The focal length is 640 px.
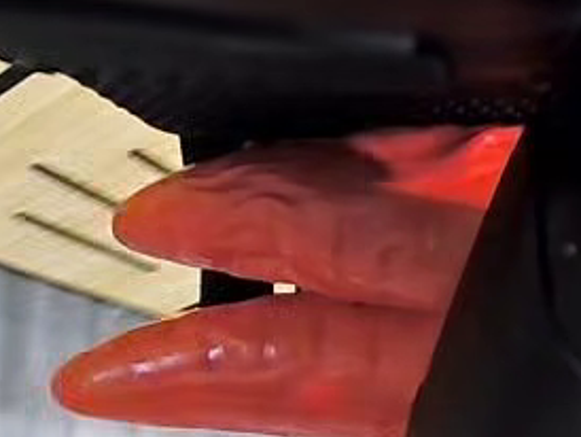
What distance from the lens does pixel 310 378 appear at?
0.324 feet

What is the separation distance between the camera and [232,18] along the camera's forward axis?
0.214 ft

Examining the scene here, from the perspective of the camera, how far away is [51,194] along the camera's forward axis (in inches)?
30.40

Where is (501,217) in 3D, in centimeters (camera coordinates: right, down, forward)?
(2.2, 0.0, 6.4)

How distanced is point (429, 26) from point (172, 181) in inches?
2.47

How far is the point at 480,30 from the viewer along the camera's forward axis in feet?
0.19

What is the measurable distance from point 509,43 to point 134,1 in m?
0.03

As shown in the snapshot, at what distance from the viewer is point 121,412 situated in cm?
10.9

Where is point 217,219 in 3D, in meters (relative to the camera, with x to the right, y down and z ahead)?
(-0.011, 0.000, 0.107)

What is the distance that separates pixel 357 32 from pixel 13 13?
34 mm

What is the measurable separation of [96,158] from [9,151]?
78 mm

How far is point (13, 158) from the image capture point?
28.22 inches

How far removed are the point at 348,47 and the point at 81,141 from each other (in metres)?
0.67

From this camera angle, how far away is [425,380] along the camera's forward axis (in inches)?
3.02

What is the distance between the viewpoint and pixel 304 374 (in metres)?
0.10

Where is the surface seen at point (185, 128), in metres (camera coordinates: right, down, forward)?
(-0.014, -0.013, 0.099)

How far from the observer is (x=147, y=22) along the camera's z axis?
0.07 m
